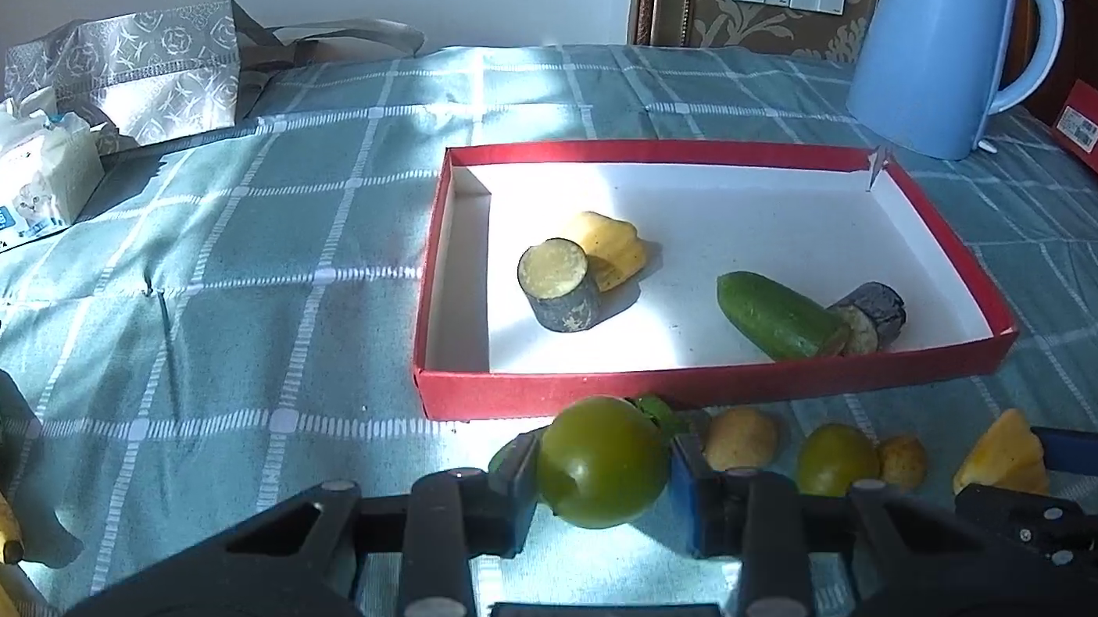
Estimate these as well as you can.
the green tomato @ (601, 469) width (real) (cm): 3
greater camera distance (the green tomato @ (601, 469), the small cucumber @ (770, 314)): small cucumber
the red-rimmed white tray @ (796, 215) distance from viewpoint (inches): 15
